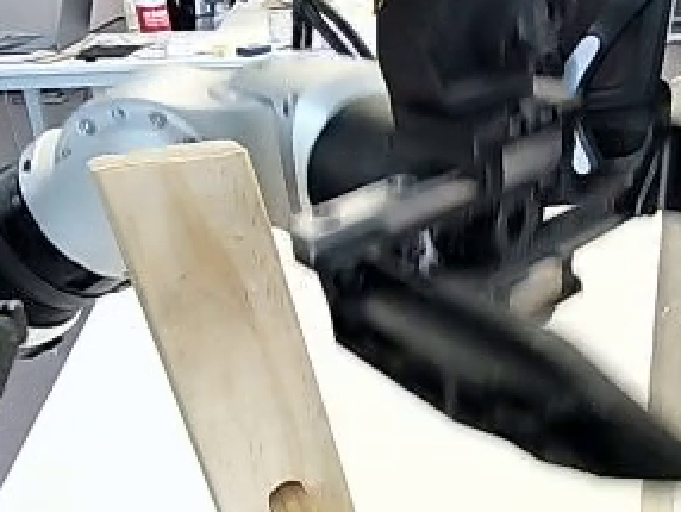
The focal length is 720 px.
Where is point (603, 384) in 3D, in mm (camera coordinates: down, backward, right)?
(20, -109, 40)

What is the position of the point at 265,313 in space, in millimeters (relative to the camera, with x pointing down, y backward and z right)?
(14, -171, -18)

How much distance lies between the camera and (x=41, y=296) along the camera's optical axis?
0.26 metres

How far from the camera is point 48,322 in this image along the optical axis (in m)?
0.28

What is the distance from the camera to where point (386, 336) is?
0.14 metres

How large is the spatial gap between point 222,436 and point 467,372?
0.253 feet

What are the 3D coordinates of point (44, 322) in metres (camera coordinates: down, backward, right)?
(0.025, -0.273, -0.112)

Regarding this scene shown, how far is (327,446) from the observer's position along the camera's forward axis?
0.604 ft

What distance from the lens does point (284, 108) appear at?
22.9 cm

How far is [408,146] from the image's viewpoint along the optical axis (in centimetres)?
17.2

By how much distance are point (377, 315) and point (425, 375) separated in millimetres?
16

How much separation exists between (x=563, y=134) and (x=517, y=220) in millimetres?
23

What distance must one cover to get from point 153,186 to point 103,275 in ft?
0.37

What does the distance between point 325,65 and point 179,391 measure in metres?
0.12

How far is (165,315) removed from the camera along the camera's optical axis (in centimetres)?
16.4

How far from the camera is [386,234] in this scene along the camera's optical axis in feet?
0.48

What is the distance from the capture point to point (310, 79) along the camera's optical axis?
9.09 inches
